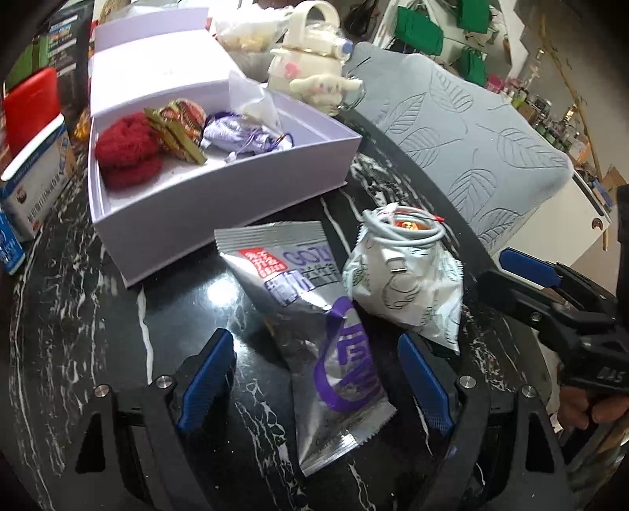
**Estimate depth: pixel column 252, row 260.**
9.7 cm

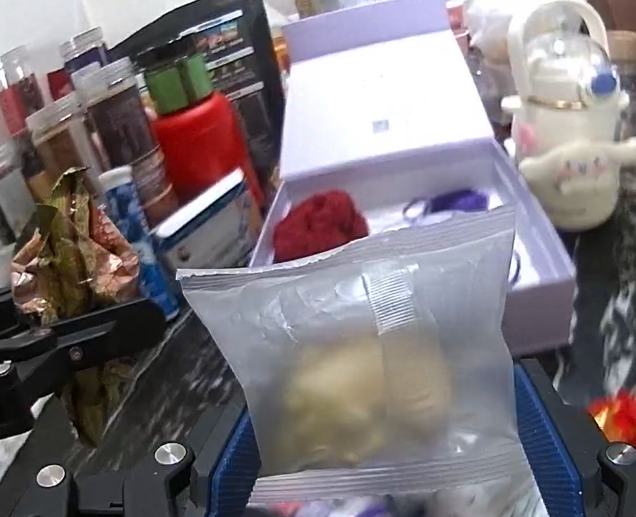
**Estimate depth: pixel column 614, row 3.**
260.8 cm

